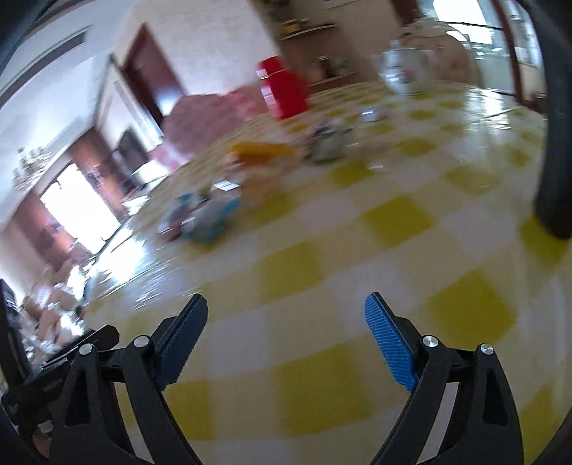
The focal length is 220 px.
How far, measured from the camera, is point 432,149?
0.241 meters

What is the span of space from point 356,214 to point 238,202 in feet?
0.497

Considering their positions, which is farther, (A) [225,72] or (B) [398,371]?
(A) [225,72]

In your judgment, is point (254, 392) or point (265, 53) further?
point (265, 53)

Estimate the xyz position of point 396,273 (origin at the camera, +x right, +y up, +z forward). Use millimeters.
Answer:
(84, -27, 153)

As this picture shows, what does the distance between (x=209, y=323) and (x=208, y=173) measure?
1.601 ft

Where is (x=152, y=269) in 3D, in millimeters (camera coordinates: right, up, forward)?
(-230, -55, 323)

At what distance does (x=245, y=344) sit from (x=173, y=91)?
246.7 cm

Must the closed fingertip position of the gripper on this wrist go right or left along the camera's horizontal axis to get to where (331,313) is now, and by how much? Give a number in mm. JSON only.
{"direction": "right", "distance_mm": 32}

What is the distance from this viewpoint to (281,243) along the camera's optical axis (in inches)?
9.19

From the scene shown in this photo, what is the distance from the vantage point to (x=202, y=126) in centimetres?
120.3

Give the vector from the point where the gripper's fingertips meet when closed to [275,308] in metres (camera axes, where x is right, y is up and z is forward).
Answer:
(-0.010, -0.023, 0.049)

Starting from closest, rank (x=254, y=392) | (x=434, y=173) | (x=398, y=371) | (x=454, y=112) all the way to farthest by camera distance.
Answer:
(x=398, y=371)
(x=254, y=392)
(x=434, y=173)
(x=454, y=112)

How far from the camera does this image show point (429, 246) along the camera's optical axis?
0.503 ft

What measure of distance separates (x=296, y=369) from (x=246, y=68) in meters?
1.608

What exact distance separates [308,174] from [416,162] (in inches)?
6.27

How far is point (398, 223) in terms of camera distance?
185 mm

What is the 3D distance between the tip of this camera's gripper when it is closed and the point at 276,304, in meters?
0.056

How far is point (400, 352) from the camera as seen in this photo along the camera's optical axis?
0.067 metres

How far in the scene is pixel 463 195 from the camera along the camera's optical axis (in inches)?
6.60

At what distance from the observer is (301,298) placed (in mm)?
175

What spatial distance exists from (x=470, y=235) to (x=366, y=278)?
10.2 centimetres

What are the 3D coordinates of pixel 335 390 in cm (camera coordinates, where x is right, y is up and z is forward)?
(3.0, -9.6, 11.2)

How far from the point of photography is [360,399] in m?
0.101

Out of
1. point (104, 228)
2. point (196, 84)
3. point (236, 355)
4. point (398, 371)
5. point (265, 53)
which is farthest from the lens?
point (104, 228)

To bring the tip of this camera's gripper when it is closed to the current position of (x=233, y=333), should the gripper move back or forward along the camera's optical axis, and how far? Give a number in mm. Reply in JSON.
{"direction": "forward", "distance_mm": 46}

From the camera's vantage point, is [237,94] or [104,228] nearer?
[237,94]
